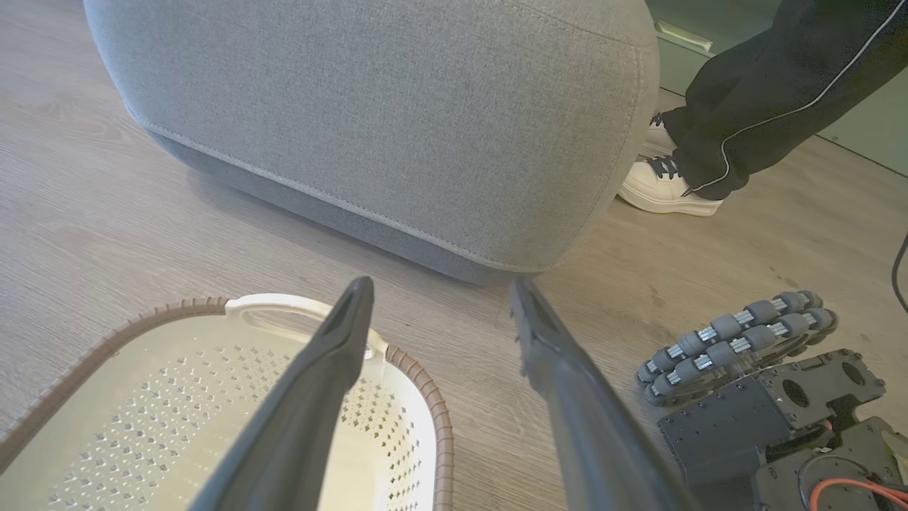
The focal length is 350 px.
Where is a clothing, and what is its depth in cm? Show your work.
Location: (770, 91)
Opposite edges: (755, 36), (824, 127)
Apparent size = sqrt((824 - 755)^2 + (127 - 36)^2) = 114 px
Physical size: about 19.1 cm
Depth = focal length * physical size / apparent size = 350 * 19.1 / 114 = 58.6 cm
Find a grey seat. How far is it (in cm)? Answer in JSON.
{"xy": [430, 121], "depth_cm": 28.1}
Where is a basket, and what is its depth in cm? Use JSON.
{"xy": [118, 444], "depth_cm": 22.1}
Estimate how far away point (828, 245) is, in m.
0.850
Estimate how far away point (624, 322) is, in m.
0.517
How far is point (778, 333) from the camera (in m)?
0.293
